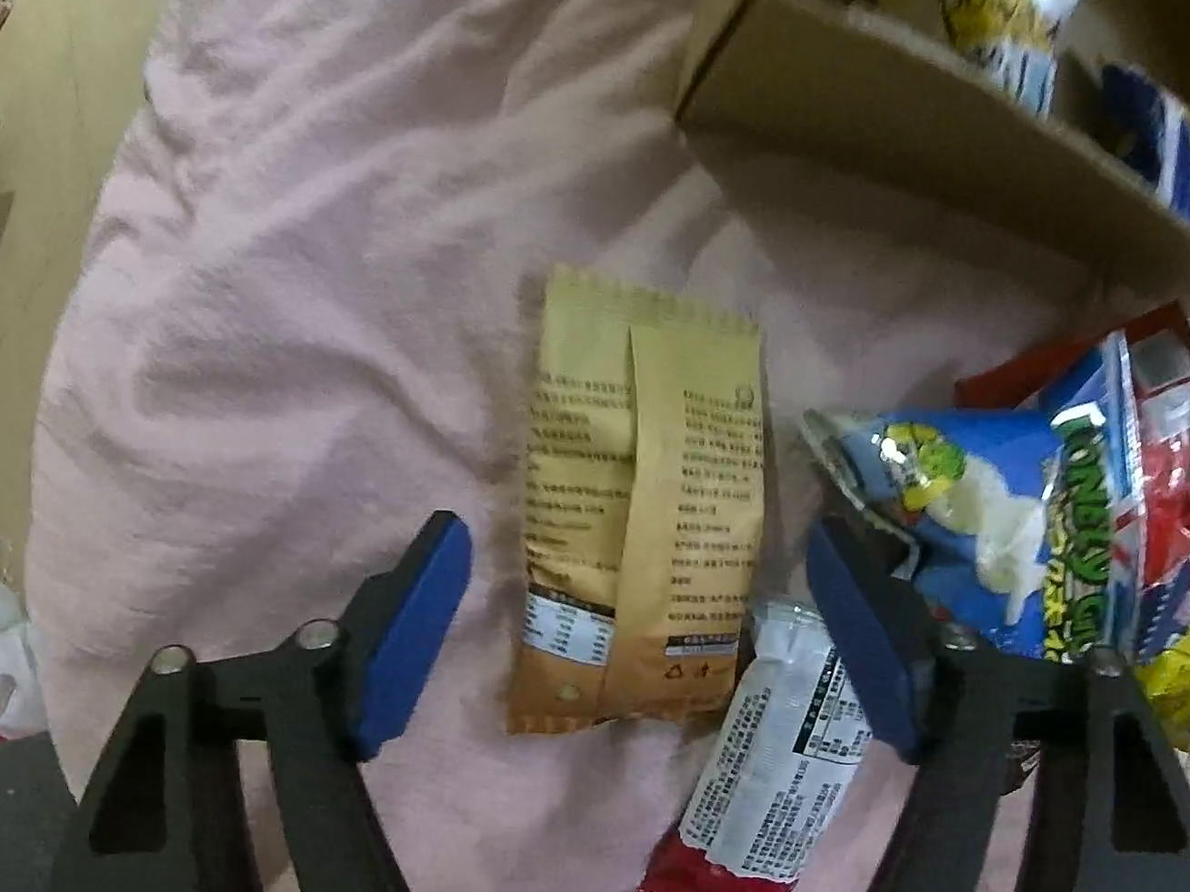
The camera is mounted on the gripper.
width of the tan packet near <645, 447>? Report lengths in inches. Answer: It's about 2.1 in across.
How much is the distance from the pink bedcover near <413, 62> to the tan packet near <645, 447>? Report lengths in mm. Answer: About 129 mm apart.
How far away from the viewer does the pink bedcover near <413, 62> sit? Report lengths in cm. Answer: Depth: 13.7 cm.
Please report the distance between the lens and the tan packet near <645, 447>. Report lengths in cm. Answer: Depth: 11.6 cm.
